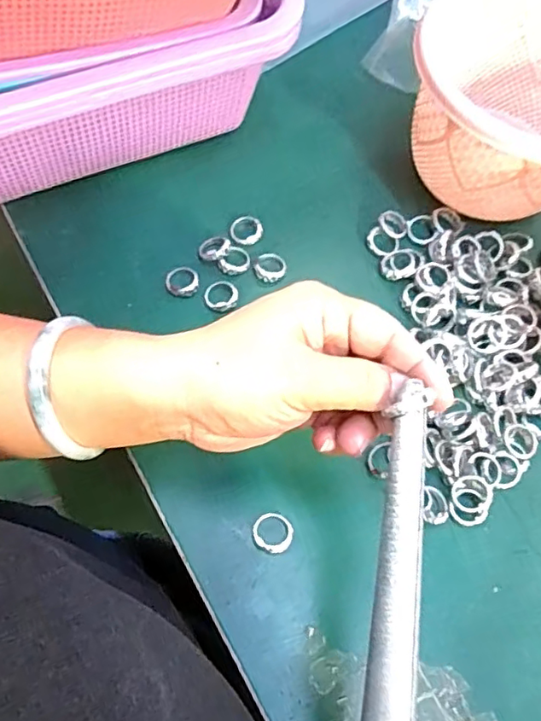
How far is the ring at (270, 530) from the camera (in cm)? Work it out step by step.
Endpoints: (251, 533), (294, 533)
True size: about 2.4 cm
Size in pixels = 294 - 251 = 43 px
Focal length: about 560 px
Distance = focal length * true size / size in pixels = 560 * 2.4 / 43 = 31.3 cm
